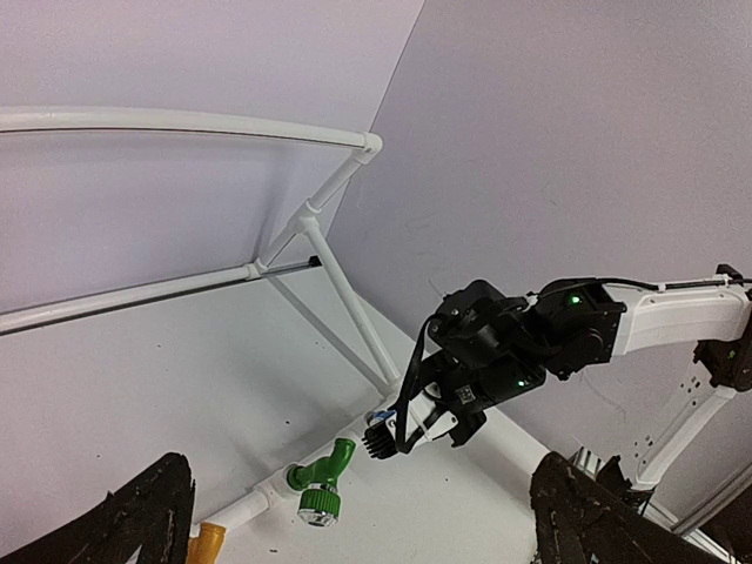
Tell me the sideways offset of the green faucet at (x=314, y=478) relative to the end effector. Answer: left: 5.0 cm
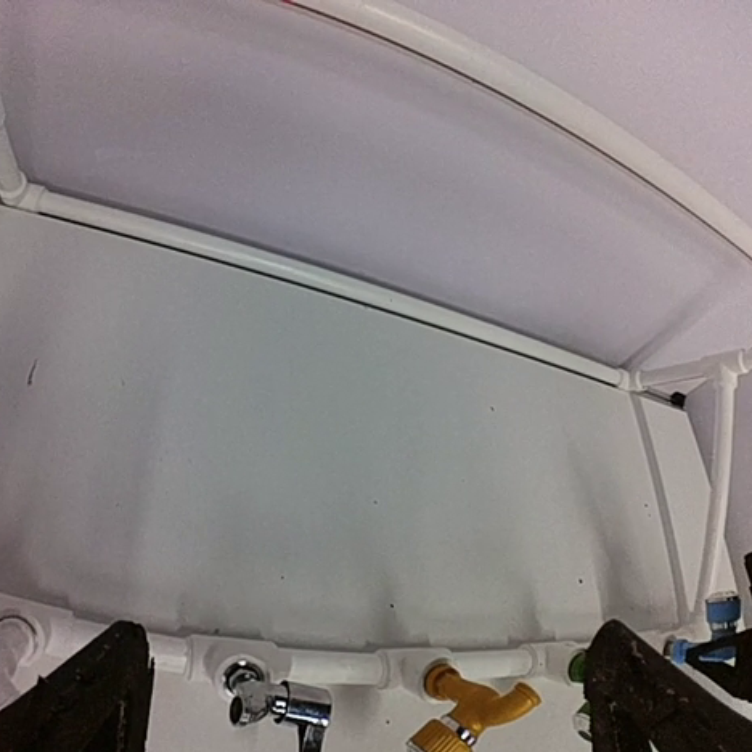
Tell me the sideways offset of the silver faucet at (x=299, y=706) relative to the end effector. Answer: left: 4.5 cm
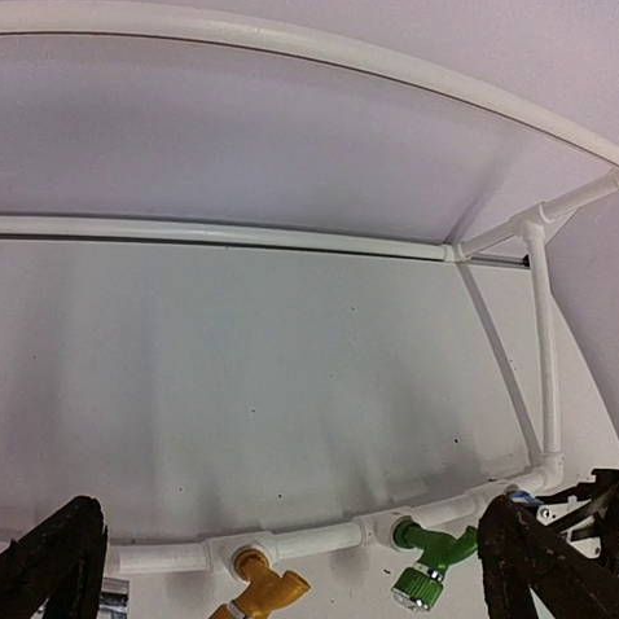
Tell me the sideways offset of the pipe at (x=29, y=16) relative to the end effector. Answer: left: 15.5 cm
